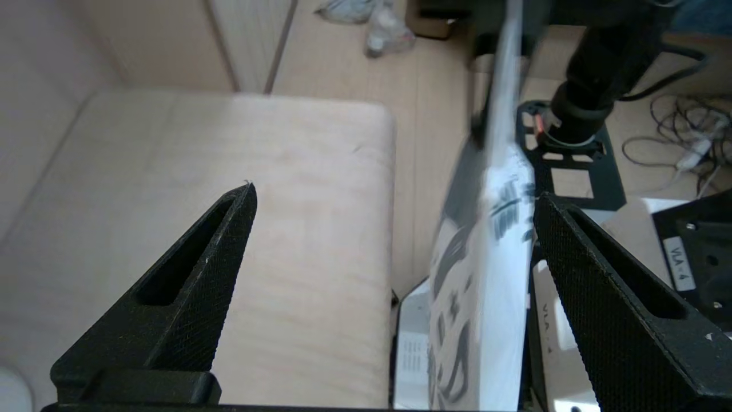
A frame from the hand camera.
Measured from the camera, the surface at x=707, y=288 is 248 millimetres away.
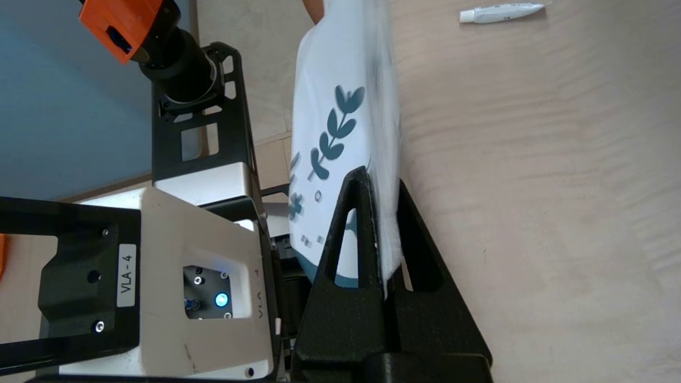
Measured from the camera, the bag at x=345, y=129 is 148 millimetres away.
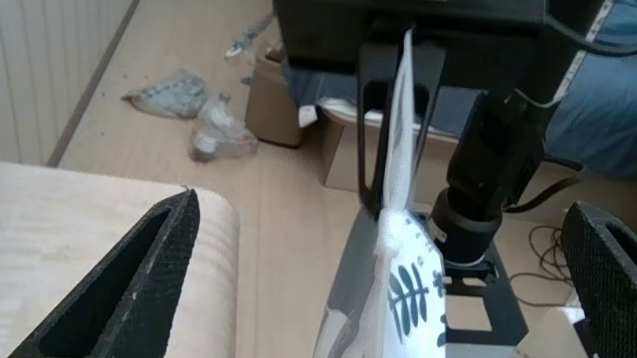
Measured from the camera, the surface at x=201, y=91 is 1946 millimetres away.
